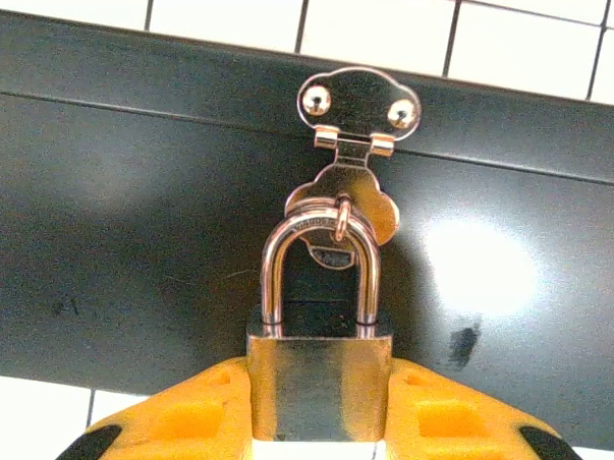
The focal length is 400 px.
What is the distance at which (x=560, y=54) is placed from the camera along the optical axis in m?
0.270

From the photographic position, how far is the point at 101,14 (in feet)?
0.865

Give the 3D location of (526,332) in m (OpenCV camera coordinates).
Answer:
(0.075, 0.035, 0.135)

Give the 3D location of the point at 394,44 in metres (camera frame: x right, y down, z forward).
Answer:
(0.058, -0.123, 0.268)

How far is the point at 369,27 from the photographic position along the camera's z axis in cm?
26.7

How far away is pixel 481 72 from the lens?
0.886 ft

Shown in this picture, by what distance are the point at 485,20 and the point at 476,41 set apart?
0.015 meters

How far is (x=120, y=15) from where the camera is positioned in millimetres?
264

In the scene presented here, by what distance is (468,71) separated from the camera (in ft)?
0.886

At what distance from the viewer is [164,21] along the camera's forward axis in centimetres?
26.4

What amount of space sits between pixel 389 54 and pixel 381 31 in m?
0.016

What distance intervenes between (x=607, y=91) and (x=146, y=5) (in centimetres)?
31.4

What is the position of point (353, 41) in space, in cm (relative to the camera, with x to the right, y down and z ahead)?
(3.1, -12.5, 26.8)

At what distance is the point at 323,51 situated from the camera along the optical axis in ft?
0.877

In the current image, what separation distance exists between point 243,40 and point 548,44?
204 millimetres

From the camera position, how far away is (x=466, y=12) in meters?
0.268
